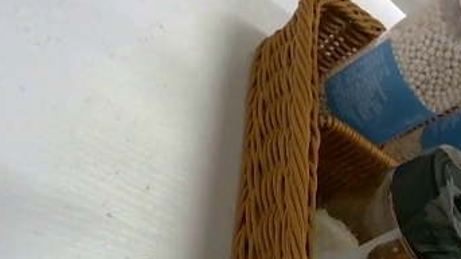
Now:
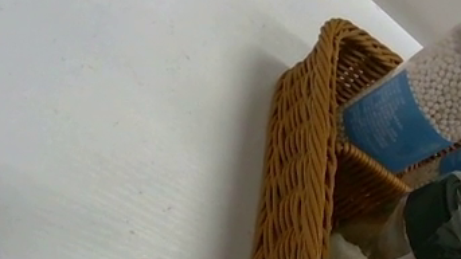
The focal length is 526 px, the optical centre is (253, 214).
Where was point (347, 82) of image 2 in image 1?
[327, 50]
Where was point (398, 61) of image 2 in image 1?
[380, 28]
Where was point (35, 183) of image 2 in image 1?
[3, 166]
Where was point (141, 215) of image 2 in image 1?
[118, 196]
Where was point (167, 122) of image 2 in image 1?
[142, 97]
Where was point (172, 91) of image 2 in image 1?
[146, 63]
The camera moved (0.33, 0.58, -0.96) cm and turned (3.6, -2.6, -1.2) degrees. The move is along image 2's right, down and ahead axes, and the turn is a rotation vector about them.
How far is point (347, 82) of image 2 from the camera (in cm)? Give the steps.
In image 1: (327, 50)
Lens distortion: small
Without the rotation = (327, 50) rotated by (-3.6, 2.6, 1.2) degrees = (353, 86)
Shift in x = 353 - 347 = 6 px, too small to triangulate
Depth by eye ≈ 40.6 cm
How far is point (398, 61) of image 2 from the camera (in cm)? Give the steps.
In image 1: (380, 28)
Lens distortion: small
Without the rotation = (380, 28) rotated by (-3.6, 2.6, 1.2) degrees = (406, 65)
Shift in x = 406 - 398 = 8 px, too small to triangulate
Depth by eye ≈ 39.8 cm
